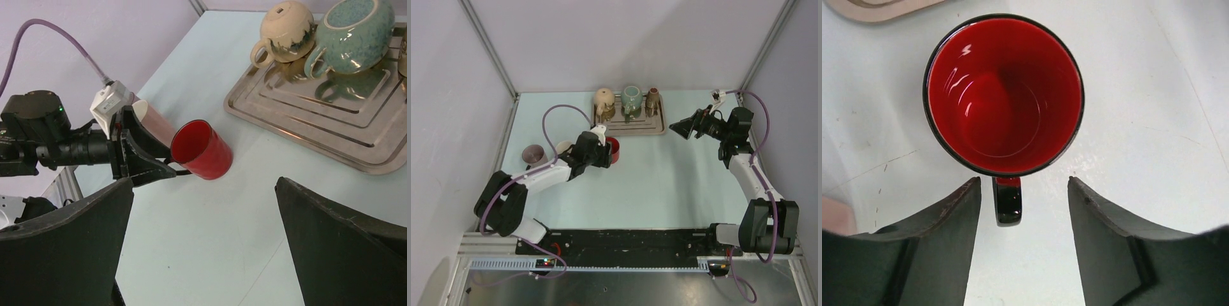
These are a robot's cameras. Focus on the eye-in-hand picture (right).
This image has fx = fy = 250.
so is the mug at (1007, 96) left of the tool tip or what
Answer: Yes
